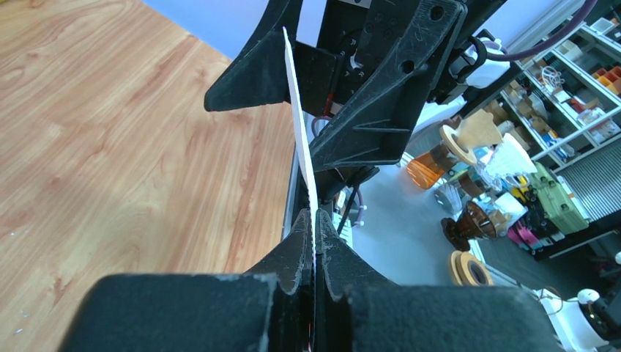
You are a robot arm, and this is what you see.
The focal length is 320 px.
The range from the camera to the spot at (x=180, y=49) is 564mm.
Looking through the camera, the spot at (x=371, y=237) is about 580mm away.
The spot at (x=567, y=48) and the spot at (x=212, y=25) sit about 5066mm from each other.
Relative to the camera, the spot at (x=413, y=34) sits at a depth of 177mm.
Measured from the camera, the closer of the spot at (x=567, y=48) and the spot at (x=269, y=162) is the spot at (x=269, y=162).
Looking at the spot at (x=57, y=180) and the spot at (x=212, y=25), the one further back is the spot at (x=212, y=25).
